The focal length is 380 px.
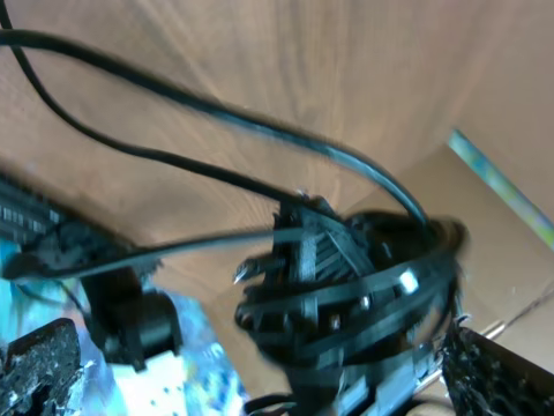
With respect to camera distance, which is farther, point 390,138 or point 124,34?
point 390,138

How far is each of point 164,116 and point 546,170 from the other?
812mm

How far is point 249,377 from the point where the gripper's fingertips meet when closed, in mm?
911

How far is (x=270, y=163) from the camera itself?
0.581 metres

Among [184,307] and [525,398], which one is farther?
[184,307]

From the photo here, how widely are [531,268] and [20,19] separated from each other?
1.056 meters

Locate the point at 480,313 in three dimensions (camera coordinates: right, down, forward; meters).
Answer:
(0.477, 0.248, 0.889)

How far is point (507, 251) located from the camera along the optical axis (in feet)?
3.040

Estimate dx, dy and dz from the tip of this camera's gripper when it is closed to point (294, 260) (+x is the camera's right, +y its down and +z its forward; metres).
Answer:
(0.012, -0.008, 0.087)

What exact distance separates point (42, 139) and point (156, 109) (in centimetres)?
10.5

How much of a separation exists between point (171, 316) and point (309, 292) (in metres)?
0.285

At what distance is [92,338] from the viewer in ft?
1.245

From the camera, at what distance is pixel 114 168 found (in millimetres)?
397

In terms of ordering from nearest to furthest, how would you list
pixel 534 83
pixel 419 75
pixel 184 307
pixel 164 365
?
pixel 164 365 → pixel 419 75 → pixel 534 83 → pixel 184 307

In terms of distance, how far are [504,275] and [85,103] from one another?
95.8 cm

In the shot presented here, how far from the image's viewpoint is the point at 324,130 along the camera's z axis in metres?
0.596

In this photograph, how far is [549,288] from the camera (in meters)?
0.885

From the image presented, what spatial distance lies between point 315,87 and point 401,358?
14.89 inches

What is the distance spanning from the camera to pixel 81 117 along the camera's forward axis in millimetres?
324

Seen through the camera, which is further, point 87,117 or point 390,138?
point 390,138

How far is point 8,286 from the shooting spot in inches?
14.41

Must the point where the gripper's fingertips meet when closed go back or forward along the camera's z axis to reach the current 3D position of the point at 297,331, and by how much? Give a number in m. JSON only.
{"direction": "forward", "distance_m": 0.085}

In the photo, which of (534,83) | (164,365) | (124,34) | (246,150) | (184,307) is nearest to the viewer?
(124,34)

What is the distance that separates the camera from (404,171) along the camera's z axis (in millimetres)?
1033

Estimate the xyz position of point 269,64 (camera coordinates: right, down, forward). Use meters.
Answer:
(-0.009, -0.156, 0.406)

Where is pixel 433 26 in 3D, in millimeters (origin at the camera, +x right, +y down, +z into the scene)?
(219, -256, 531)

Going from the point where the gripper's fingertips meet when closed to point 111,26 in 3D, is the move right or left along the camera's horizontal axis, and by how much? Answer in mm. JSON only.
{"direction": "left", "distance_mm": 121}
